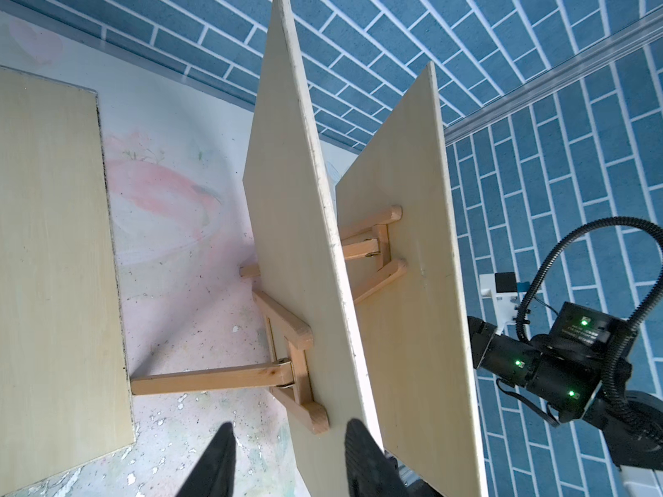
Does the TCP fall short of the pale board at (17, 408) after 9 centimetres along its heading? yes
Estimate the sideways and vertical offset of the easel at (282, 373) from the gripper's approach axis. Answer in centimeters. left by 0.8 / down by 11.2
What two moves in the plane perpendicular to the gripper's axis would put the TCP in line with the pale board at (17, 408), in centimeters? left by 29.5 / down by 17.3
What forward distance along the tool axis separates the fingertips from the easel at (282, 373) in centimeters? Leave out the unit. 12.6
